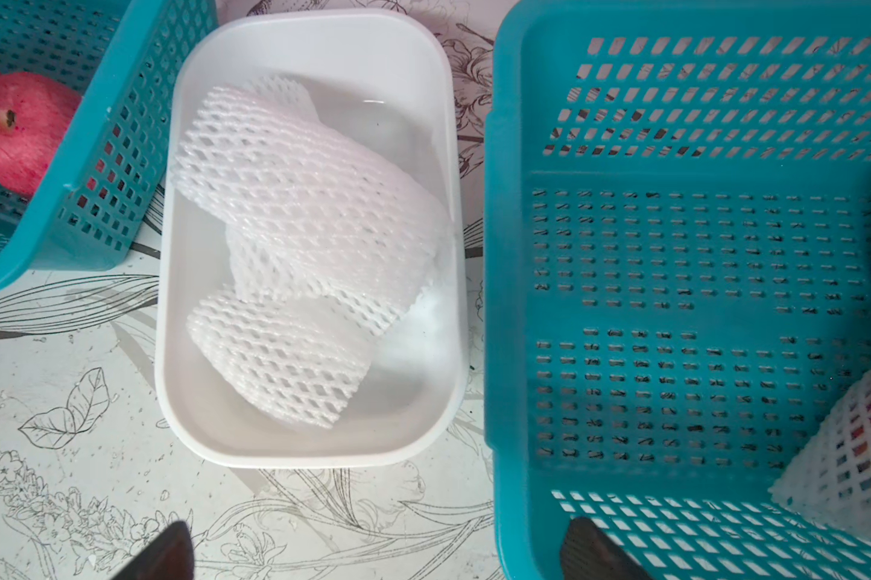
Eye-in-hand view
Answer true or false: in the wrist camera view, the gripper is to the left of the red apple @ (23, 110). False
If the robot's rightward approach in the camera view was meant to end in line with the red apple, which error did it make, stopped short or overshot? Overshot
